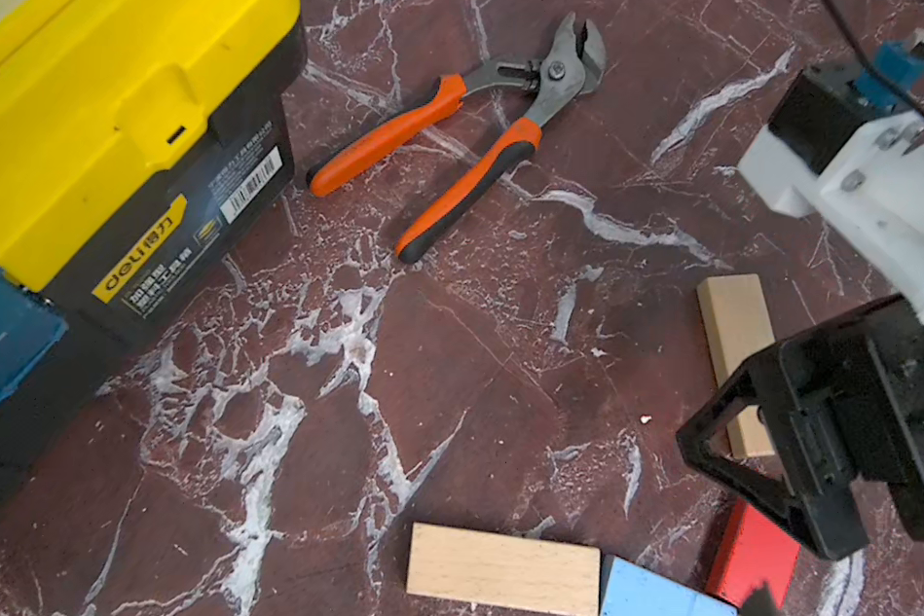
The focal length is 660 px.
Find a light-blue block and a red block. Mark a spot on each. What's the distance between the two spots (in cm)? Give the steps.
Light-blue block: at (652, 609), depth ~ 30.5 cm
Red block: at (757, 557), depth ~ 31.3 cm
Difference across the image ~ 5.7 cm
Depth difference = 31.3 - 30.5 = 0.8 cm
Straight-line distance = sqrt(difference across the image**2 + depth difference**2) = sqrt(5.7**2 + 0.8**2) = 5.8 cm
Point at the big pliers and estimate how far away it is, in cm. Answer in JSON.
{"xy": [568, 74], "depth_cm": 39.7}
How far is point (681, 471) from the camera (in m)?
0.339
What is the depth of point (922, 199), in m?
0.220
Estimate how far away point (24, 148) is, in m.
0.198
